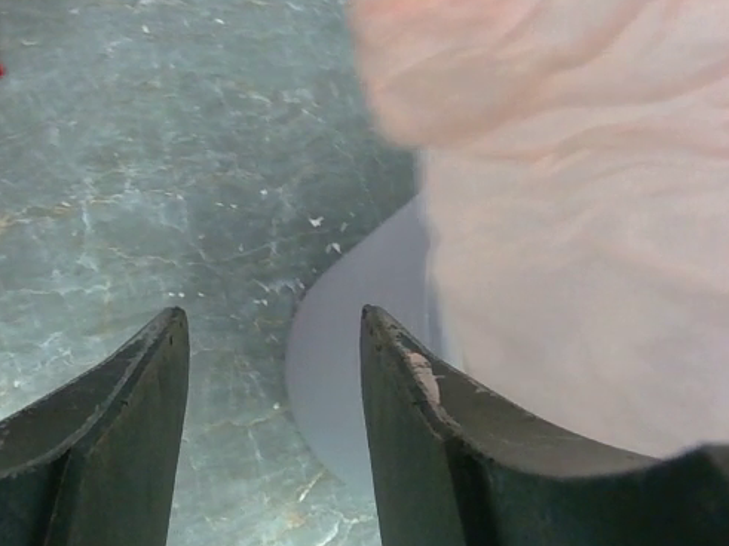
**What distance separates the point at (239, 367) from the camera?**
449 mm

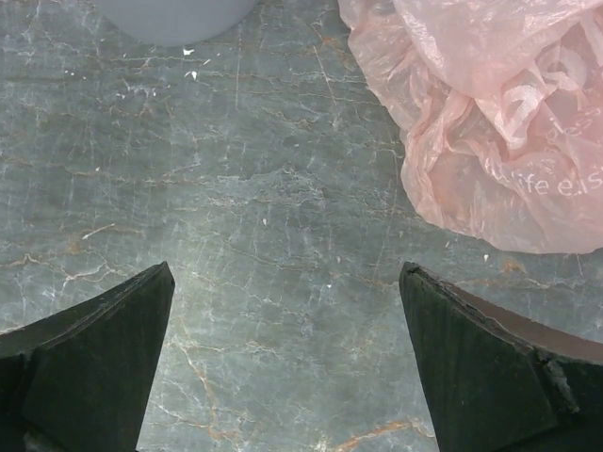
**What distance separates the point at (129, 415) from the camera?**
109 mm

